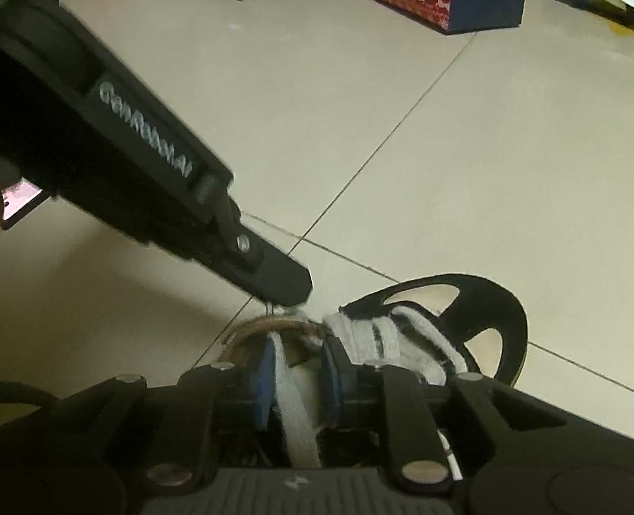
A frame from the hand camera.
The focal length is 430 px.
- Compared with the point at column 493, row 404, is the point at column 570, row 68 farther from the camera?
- yep
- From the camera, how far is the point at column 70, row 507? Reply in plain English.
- About 4.5 cm from the camera.
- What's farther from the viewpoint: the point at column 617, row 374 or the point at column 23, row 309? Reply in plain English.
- It would be the point at column 23, row 309.
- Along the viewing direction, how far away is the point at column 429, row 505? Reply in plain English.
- Roughly 5.1 cm from the viewpoint.
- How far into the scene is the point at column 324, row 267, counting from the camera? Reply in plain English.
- 31.1 cm, roughly.
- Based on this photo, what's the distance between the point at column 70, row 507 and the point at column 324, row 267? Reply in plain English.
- Close to 27.0 cm.
